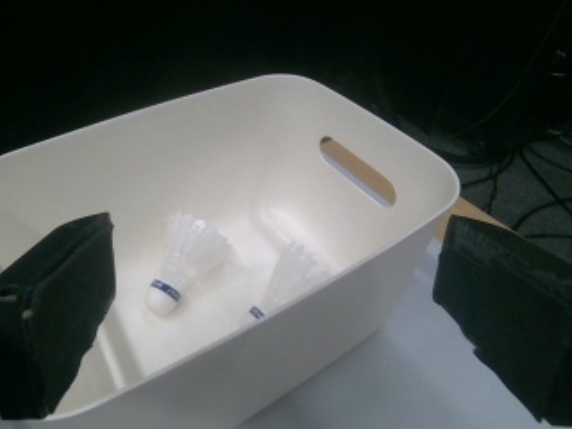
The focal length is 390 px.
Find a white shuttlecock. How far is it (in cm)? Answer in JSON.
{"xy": [197, 245], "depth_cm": 32.7}
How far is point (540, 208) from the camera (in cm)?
129.1
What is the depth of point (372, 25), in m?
1.279
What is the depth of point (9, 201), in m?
0.257
